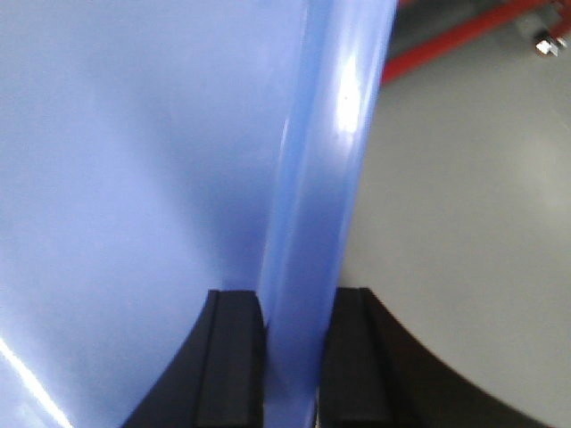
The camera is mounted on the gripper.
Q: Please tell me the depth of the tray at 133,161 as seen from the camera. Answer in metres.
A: About 0.159 m.
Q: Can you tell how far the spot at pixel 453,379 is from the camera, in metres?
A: I'd say 0.074 m.
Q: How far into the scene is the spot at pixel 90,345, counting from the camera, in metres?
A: Approximately 0.161 m.
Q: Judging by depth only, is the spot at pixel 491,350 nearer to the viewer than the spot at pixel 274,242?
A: Nope
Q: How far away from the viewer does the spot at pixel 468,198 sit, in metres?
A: Roughly 1.045 m.
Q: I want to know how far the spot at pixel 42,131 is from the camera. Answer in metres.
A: Approximately 0.155 m.
